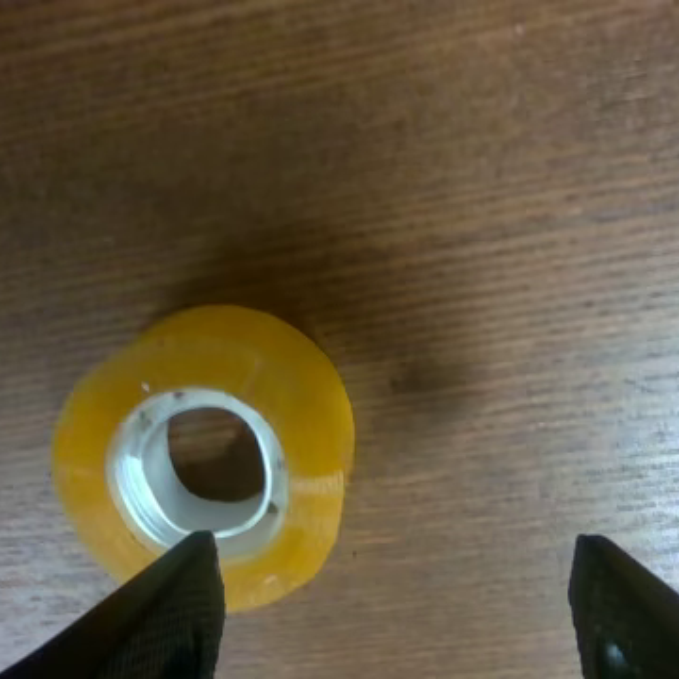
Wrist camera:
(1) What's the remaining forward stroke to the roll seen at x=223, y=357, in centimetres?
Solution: 2.2 centimetres
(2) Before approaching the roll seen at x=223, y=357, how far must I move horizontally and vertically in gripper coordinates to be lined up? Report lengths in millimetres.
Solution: 30 millimetres to the left, 24 millimetres up
